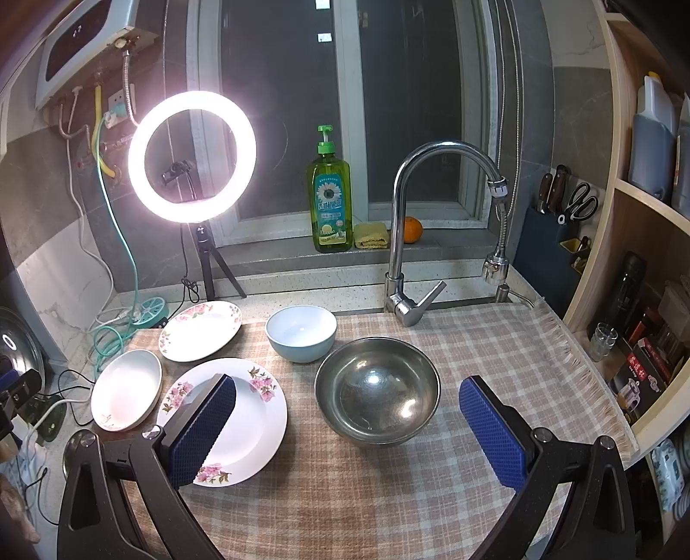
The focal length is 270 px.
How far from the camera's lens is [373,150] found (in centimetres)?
59.3

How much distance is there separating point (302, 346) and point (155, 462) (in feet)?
1.00

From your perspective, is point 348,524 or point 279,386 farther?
point 279,386

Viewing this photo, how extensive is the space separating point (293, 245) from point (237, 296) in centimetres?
19.3

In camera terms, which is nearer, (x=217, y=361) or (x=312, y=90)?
(x=217, y=361)

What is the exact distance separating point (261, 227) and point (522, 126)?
28.58 inches

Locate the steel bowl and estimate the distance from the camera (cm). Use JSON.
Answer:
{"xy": [377, 390], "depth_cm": 31.9}

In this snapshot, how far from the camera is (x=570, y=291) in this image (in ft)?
1.46

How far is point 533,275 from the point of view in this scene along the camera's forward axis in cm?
57.2

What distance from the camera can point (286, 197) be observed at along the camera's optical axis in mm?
641

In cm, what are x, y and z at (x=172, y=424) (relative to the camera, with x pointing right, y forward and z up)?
(-6.0, 6.9, -4.4)

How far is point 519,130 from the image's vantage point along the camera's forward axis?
44.2 centimetres

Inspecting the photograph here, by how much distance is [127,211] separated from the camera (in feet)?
1.54

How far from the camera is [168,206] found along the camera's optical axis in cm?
40.9

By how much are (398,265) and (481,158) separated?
0.759 ft

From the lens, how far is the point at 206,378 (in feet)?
1.16

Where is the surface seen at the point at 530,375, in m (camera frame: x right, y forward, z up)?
(0.307, 0.351, -0.129)

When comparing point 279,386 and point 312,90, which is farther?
point 312,90
